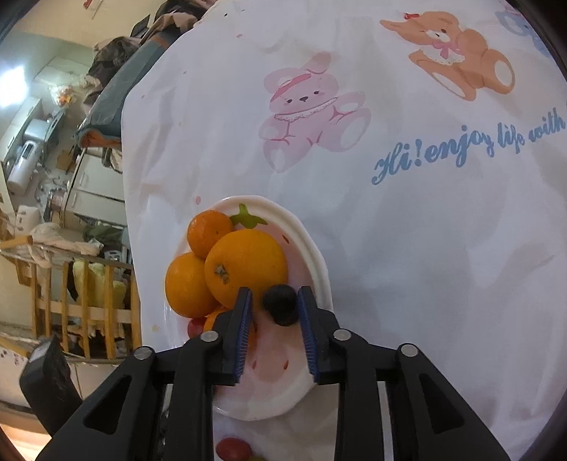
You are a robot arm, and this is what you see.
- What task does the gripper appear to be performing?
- The gripper appears to be picking up or placing a small, dark, round item at a dish of fruit.
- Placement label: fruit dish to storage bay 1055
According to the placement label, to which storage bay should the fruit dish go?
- Storage bay 1055
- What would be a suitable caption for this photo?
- A black gripper holds a small, dark, round item over a dish of fruit on a cloth decorated with cartoon animals.
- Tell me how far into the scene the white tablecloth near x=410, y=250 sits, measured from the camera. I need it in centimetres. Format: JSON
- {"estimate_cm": 11.3}
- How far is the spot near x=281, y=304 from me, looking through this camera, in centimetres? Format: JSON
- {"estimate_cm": 13.5}
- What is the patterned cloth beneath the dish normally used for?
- It is normally used to cover and protect a surface such as a table.
